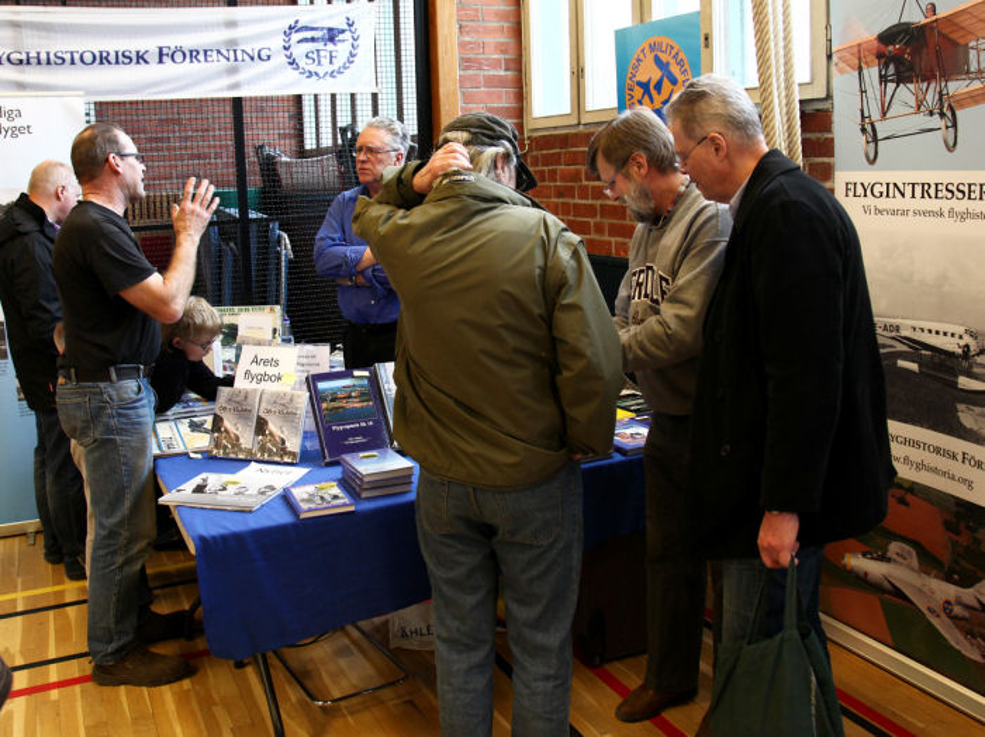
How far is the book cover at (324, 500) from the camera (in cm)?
242.4
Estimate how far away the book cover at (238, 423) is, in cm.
287.9
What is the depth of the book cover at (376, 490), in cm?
251.2
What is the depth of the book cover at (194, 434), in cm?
311.7
